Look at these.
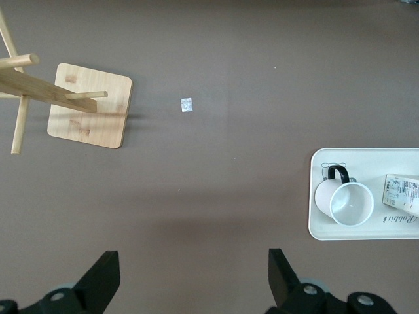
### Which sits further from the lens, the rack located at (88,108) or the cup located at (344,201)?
The cup

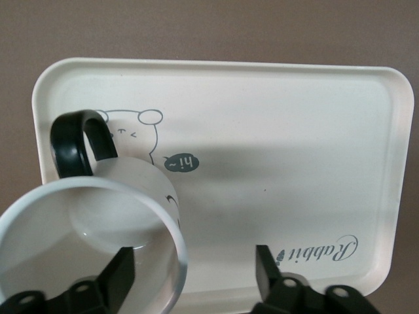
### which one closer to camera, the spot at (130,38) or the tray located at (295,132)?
The spot at (130,38)

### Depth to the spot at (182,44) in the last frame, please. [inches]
Roughly 7.8 inches

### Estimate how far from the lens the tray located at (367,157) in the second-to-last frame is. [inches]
Roughly 23.5 inches

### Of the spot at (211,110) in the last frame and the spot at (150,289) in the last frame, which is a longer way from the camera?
The spot at (211,110) in the last frame

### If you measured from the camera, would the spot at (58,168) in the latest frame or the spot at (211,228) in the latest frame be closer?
The spot at (58,168) in the latest frame

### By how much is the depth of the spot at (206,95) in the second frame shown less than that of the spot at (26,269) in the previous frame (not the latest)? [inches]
14.6 inches

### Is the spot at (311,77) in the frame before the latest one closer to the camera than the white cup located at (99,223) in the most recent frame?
No

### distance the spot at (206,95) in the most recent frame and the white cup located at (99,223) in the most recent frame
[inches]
Roughly 5.4 inches

